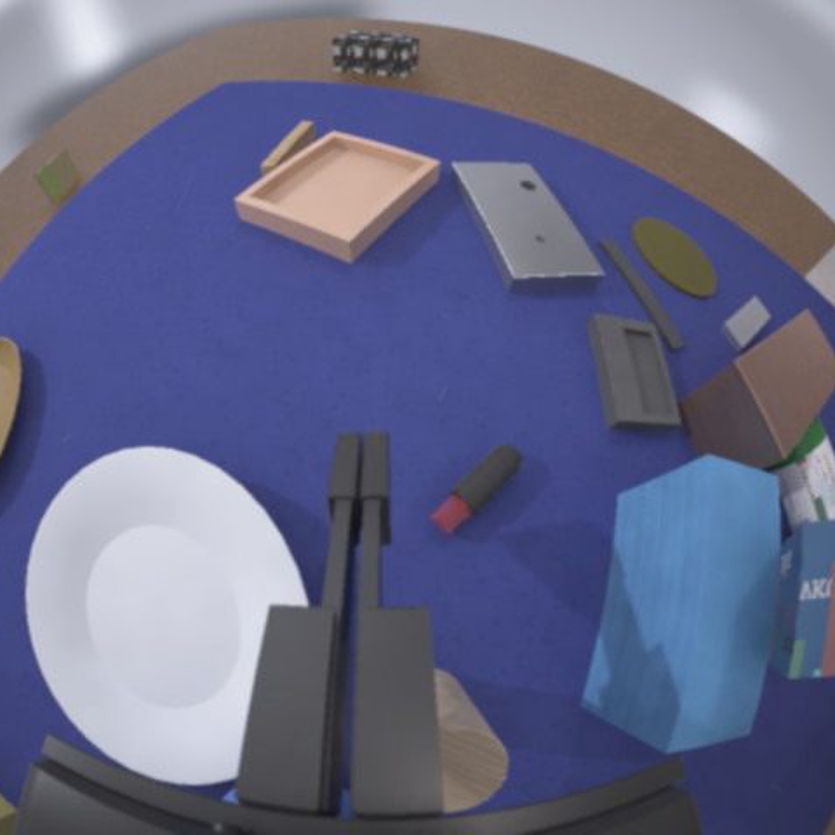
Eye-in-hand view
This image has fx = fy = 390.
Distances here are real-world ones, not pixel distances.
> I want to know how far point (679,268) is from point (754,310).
3.6 inches
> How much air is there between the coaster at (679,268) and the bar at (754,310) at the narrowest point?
1.0 inches
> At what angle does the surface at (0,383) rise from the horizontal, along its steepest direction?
0 deg
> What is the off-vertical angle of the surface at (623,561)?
0 deg
